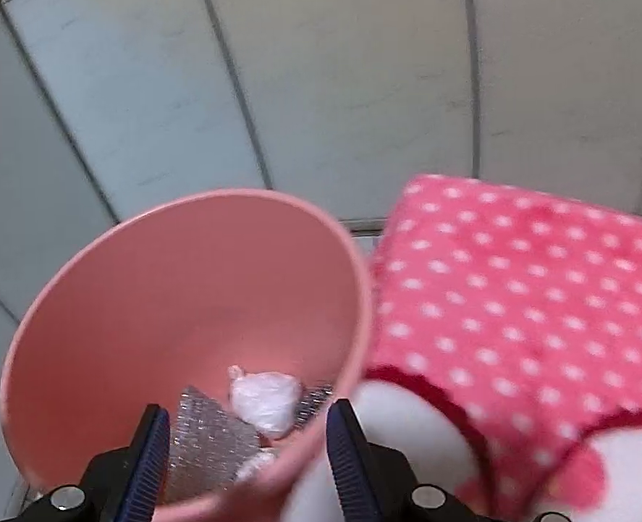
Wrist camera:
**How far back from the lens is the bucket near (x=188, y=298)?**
Roughly 344 millimetres

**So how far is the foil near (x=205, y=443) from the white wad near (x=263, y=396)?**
Roughly 80 millimetres

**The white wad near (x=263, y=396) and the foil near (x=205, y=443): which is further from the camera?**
The white wad

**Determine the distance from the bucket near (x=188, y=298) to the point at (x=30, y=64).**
Roughly 679 millimetres

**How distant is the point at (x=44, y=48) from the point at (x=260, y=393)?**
Roughly 729 millimetres

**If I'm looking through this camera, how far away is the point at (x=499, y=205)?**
Roughly 238 millimetres

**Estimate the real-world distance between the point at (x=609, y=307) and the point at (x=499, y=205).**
Roughly 84 millimetres

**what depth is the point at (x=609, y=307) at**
Roughly 190 millimetres

